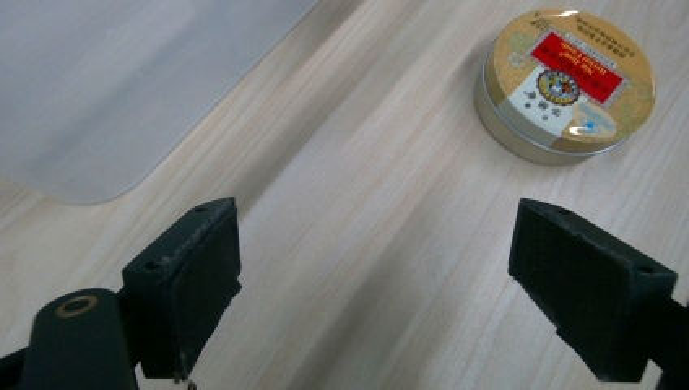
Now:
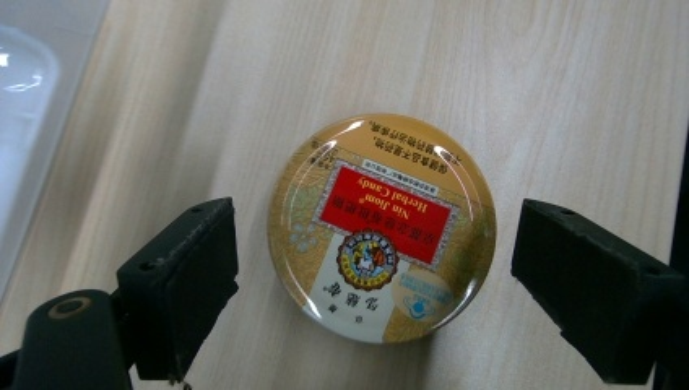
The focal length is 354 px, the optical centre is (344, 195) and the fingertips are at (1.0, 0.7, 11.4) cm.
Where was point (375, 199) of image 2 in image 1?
[570, 56]
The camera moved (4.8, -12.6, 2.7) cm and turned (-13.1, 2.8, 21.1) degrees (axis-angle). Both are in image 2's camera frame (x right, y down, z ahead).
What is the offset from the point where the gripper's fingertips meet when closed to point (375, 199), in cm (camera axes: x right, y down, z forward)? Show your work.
Match in image 1: (570, 56)
Lens distortion: small
Corrected for the turn = (570, 56) rotated by (13.1, -2.8, -21.1) degrees = (491, -125)
Shift in y = -125 - 199 = -324 px
Pixels from centre = -125 - 195 = -320 px
Depth = (focal length × move down - pixels from centre × move ahead) / shift = (354 × (-12.6) - (-320) × 2.7) / (-324) = (-4460.4 - (-864)) / (-324) = -3596.4 / (-324) = 11.1 cm
Right of the camera = (x - centre x) × depth / focal length = (375 - 344) × 11.1 / 354 = 1.0 cm
Down from the camera = (y - centre y) × depth / focal length = (199 - 195) × 11.1 / 354 = 0.1 cm
From the fingertips = (right, down, depth) - fingertips = (1.0, 0.1, 11.1) - (1.0, 0.7, 11.4) = (0.0, -0.6, -0.3) cm
Would the fingertips close on that exact spot? yes
